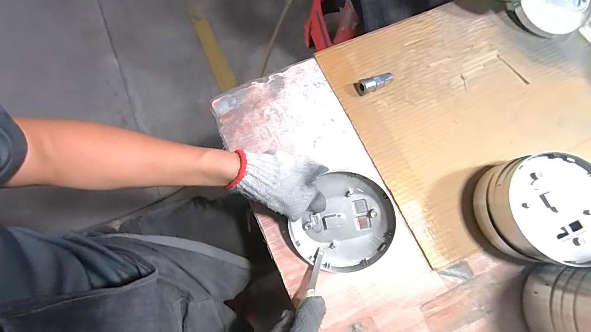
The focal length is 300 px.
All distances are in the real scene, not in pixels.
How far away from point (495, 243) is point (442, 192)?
3.75 inches

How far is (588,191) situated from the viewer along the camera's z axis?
14.59 inches

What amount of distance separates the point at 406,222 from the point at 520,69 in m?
0.321

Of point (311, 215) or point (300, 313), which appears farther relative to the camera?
point (311, 215)

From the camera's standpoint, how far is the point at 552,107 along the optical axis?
469 mm

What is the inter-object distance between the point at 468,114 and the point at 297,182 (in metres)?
0.302

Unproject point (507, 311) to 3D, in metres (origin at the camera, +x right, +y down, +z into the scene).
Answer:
(0.281, 0.193, 0.397)

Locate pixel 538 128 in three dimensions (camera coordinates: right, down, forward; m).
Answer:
(0.375, -0.059, 0.461)

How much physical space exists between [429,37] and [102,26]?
4.887 feet

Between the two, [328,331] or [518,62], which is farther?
[518,62]

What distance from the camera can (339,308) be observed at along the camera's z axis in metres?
0.397

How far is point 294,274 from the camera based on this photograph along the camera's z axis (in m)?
0.406

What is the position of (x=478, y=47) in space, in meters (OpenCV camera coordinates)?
(0.305, -0.197, 0.497)

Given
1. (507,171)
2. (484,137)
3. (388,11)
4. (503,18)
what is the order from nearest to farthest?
1. (507,171)
2. (484,137)
3. (503,18)
4. (388,11)

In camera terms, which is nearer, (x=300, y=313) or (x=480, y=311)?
(x=300, y=313)

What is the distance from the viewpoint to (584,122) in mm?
465

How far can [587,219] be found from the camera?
1.197ft

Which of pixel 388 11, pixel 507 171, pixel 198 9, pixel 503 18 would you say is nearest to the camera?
pixel 507 171

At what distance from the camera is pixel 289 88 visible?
18.82 inches

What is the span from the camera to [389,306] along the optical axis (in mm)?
399

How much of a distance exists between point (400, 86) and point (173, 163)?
0.357 m

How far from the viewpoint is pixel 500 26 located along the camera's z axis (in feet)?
1.670

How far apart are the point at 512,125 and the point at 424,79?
0.490ft
